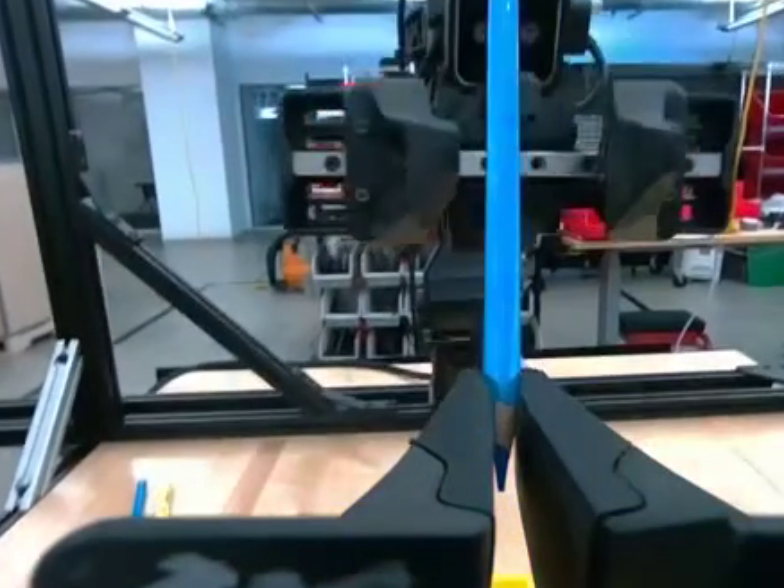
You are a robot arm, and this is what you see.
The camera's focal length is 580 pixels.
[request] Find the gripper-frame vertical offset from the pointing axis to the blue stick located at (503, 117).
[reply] 1.9 in up
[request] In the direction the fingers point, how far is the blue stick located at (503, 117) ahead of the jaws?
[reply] 0.9 in
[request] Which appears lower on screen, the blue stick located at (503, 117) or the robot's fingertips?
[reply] the robot's fingertips
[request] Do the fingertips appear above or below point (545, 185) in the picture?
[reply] below
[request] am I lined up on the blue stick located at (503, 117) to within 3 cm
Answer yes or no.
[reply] no
